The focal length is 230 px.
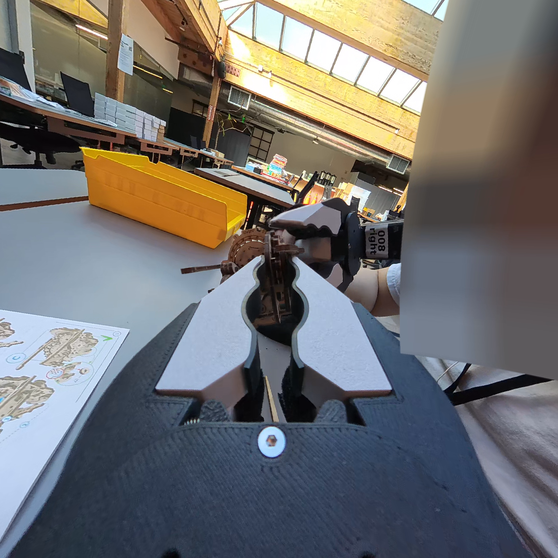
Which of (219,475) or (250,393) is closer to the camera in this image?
(219,475)

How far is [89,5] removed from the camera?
13.414 feet

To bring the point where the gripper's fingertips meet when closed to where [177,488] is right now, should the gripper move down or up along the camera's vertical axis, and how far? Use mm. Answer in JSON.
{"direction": "down", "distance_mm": 54}

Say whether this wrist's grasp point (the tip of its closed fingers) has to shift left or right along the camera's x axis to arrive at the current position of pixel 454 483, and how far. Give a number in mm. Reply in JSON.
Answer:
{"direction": "right", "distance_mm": 36}

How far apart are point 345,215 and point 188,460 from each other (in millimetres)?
250

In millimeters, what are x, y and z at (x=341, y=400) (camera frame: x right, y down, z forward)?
(17, 32, 63)

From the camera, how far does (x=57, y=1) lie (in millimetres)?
3672

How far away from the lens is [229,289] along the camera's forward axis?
0.103 meters

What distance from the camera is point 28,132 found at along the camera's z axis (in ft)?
6.674

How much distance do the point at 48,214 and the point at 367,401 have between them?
1.732 feet

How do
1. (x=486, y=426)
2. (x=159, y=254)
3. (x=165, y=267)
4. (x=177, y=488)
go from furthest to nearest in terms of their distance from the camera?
(x=159, y=254) > (x=165, y=267) > (x=486, y=426) > (x=177, y=488)

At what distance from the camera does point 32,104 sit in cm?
160.1

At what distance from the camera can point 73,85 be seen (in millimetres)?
2883

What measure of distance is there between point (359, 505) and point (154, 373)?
5.9 cm

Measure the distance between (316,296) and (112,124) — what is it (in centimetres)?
326.2

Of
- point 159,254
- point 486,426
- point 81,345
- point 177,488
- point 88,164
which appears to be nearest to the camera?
point 177,488

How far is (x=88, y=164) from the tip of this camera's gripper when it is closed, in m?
0.492

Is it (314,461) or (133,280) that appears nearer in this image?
(314,461)

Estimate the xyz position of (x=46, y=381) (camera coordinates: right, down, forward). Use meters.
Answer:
(-0.169, 0.074, 0.170)

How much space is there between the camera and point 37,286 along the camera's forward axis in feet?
0.800

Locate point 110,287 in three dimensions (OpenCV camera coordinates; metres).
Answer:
(-0.203, 0.010, 0.282)

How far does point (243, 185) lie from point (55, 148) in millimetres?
1875

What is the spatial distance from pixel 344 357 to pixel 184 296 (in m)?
0.286

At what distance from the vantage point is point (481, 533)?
0.128ft

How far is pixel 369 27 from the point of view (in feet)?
10.712

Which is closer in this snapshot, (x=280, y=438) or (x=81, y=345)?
(x=280, y=438)

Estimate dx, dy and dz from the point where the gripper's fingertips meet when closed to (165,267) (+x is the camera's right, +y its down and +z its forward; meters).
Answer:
(-0.176, -0.003, 0.213)
